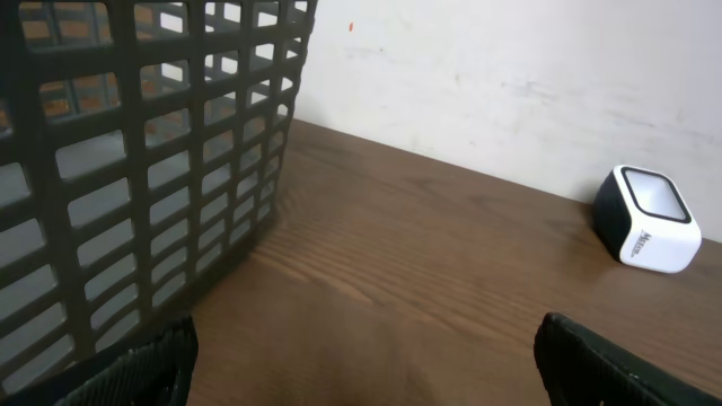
depth reading for point (561, 372): 83 mm
depth reading for point (396, 227): 422 mm
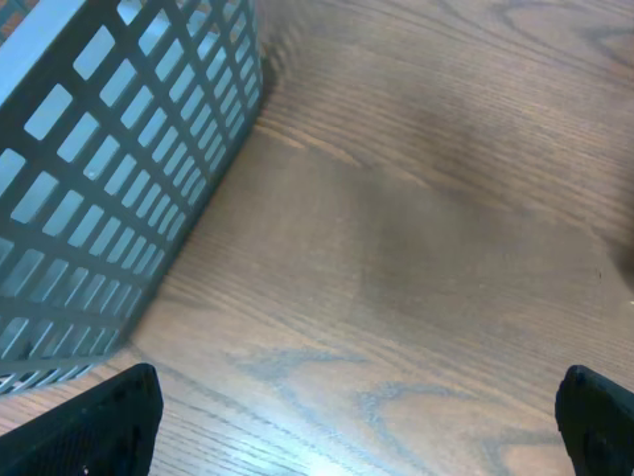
depth reading for point (534, 458): 348 mm
depth reading for point (476, 246): 405 mm
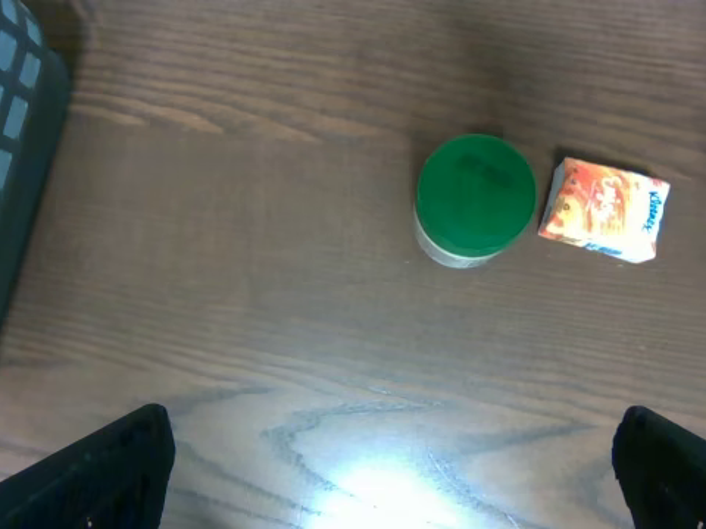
depth reading for point (552, 216): 307 mm
depth reading for point (475, 110): 346 mm
